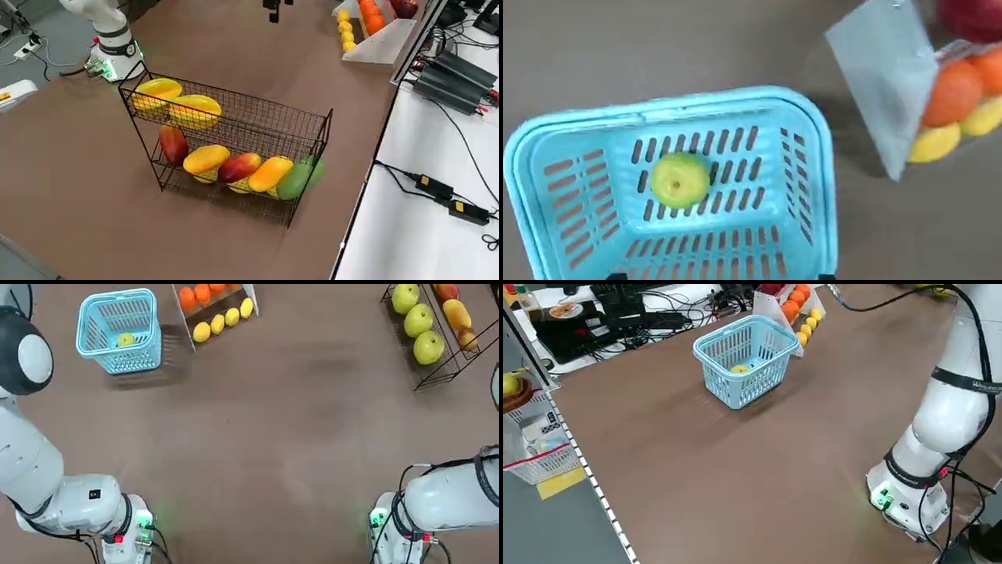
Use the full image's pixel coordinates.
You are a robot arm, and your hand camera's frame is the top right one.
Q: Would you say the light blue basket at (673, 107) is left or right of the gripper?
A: Left.
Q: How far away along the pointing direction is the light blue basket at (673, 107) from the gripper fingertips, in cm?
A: 15.7 centimetres.
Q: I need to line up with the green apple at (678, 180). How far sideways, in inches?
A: Left 3.2 inches.
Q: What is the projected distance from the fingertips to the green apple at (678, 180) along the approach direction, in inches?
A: 11.0 inches.
